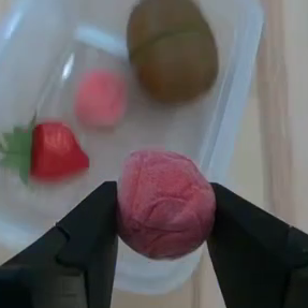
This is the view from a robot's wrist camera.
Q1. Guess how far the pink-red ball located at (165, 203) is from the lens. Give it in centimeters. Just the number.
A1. 8.2

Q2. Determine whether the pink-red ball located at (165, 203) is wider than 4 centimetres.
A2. no

